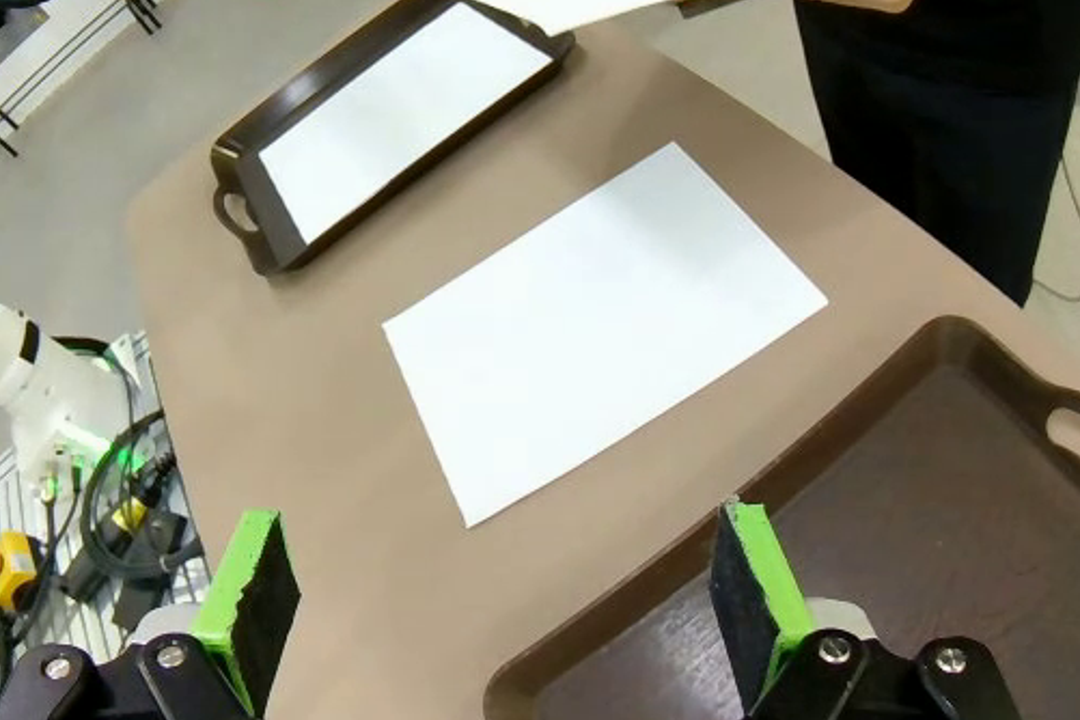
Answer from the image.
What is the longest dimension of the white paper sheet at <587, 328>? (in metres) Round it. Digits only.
0.29
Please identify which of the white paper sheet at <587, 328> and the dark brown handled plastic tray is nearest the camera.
dark brown handled plastic tray
